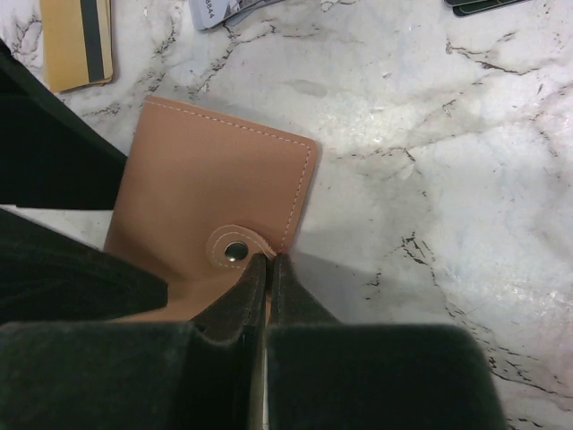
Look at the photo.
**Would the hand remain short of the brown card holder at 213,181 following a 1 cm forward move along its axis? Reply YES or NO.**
YES

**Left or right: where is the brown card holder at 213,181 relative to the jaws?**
left

